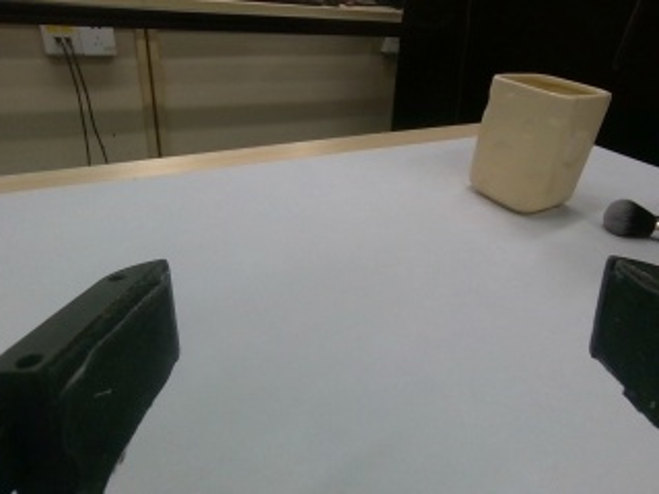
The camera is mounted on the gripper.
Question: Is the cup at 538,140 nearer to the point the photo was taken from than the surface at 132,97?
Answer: Yes

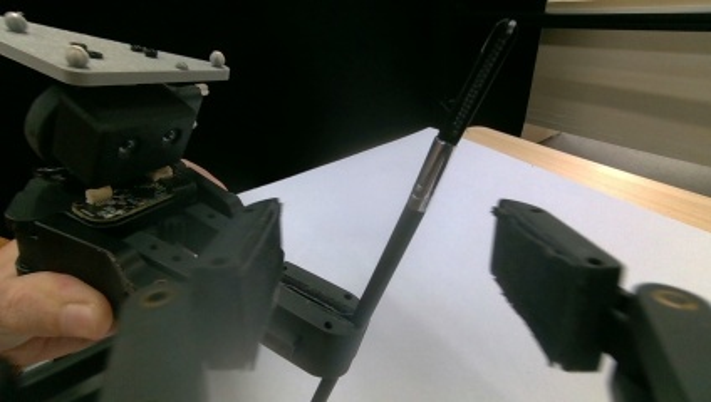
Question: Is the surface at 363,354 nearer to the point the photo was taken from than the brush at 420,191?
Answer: No

